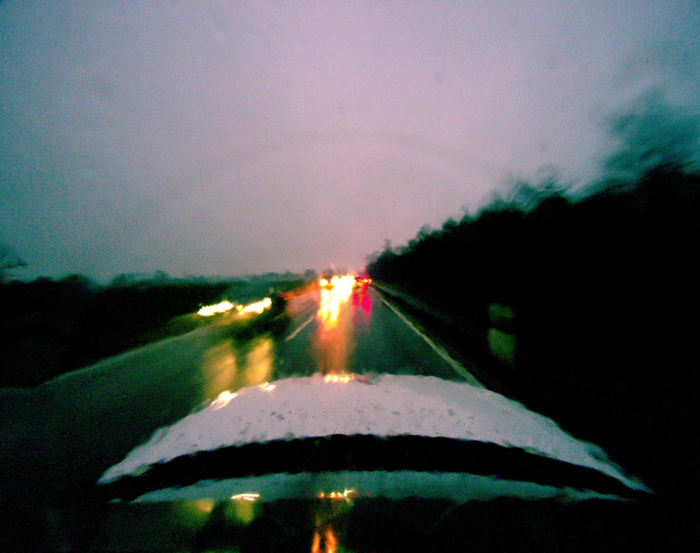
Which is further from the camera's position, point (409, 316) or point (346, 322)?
point (409, 316)

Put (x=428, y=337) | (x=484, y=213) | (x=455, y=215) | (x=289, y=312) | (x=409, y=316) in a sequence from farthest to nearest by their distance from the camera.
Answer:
(x=455, y=215), (x=484, y=213), (x=289, y=312), (x=409, y=316), (x=428, y=337)

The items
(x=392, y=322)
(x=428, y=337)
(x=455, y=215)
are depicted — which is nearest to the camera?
(x=428, y=337)

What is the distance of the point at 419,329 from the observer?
24.2 ft

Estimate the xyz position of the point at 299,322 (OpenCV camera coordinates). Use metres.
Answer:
(-1.76, 1.51, 8.36)

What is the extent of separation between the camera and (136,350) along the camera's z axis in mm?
6171

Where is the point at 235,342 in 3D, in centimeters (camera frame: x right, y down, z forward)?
(-397, 221, 868)

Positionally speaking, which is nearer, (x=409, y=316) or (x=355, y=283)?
(x=409, y=316)

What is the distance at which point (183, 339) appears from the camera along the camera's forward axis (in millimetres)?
7651

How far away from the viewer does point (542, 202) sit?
37.3 feet

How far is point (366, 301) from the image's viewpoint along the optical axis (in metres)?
24.9

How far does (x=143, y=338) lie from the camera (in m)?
7.60

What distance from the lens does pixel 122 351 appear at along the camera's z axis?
254 inches

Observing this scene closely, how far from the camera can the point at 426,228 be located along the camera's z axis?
3300cm

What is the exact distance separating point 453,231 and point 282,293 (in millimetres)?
18547

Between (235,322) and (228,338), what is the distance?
1.86ft

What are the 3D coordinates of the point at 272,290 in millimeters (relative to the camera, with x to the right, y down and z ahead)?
(-3480, 673, 11128)

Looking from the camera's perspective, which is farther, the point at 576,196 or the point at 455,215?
the point at 455,215

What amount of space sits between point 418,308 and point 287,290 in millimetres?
5837

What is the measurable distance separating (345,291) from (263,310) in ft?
52.0

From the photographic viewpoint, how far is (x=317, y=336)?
6707mm

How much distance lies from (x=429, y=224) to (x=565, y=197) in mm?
21037

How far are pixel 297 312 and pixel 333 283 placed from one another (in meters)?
26.1
